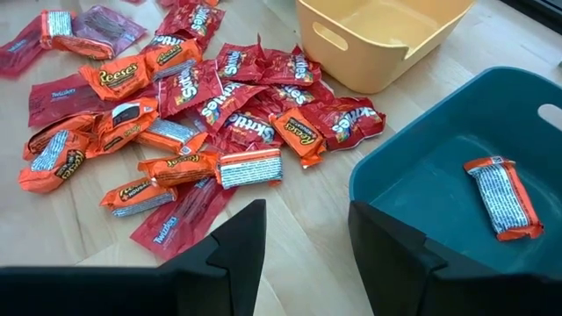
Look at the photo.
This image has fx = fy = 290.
If the photo is trimmed a little at a time from the bottom, which of the reddish packet seen at (172, 229) or the orange wrapper seen at (299, 132) gets cut off first?
Answer:
The reddish packet.
If pixel rows were numbered from the bottom of the photo upward, which of the reddish packet seen at (172, 229) or the orange wrapper seen at (299, 132) would sit on a higher-numbered row?
Answer:
The orange wrapper.
Using only one horizontal arrow key, which one, right or left, walks a crosshair from the reddish packet seen at (172, 229) onto the orange wrapper seen at (299, 132)?
Answer:
Right.
To guard the orange wrapper seen at (299, 132) against a sideways collision with the reddish packet seen at (172, 229), on which side of the orange wrapper seen at (299, 132) should a bumper go, right or left?
Answer:
Left.
